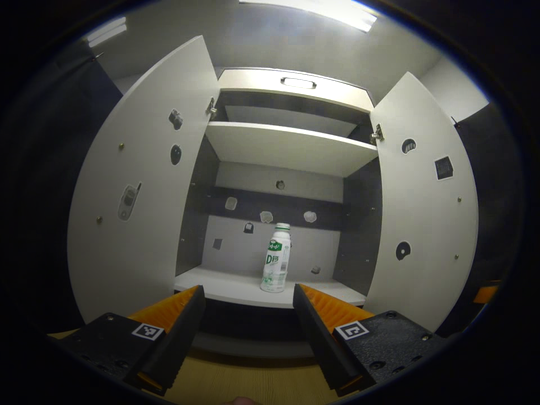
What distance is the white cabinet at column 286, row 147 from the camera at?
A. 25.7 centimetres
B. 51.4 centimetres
B
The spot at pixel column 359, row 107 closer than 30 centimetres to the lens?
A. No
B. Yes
A
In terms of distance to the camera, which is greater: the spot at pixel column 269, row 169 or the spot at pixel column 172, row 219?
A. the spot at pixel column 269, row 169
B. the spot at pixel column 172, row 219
A
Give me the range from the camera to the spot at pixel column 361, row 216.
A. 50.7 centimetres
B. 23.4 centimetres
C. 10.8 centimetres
A
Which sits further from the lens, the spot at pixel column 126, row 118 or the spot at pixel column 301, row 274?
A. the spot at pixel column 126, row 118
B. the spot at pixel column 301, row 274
B
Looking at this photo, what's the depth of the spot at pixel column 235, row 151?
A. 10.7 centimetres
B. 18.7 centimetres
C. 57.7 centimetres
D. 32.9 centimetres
C
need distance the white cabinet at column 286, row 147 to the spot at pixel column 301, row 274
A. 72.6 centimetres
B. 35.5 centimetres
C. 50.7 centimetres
C
